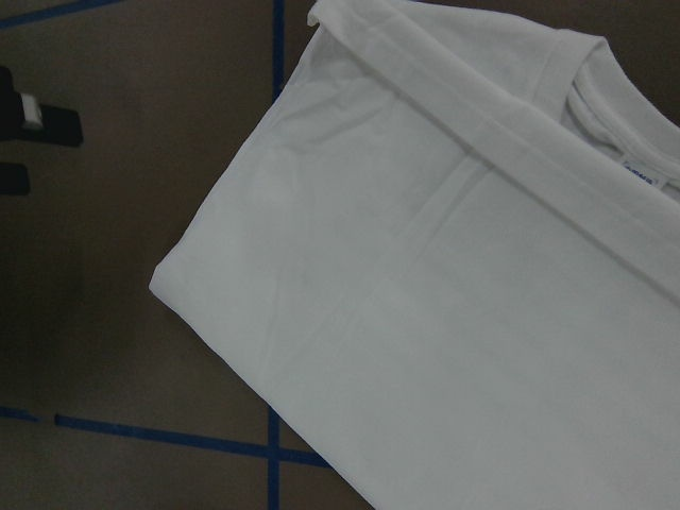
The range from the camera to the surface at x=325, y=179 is 14.7 inches.
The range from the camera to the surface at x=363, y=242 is 14.3 inches.
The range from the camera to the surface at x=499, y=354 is 13.1 inches.
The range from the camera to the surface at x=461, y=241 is 13.5 inches.
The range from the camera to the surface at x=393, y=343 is 13.9 inches.
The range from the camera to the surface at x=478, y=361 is 13.3 inches.
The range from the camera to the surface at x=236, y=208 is 15.6 inches.
